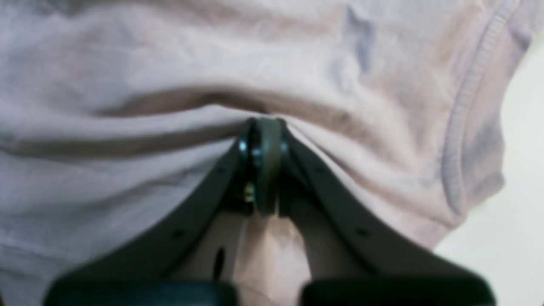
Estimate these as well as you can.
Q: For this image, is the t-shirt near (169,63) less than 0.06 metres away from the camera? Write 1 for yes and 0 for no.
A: 0
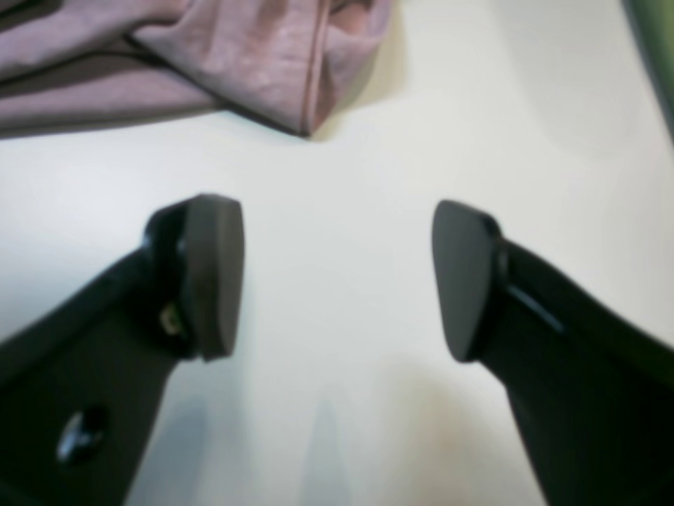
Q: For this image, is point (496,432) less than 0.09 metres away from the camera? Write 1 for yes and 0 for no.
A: 0
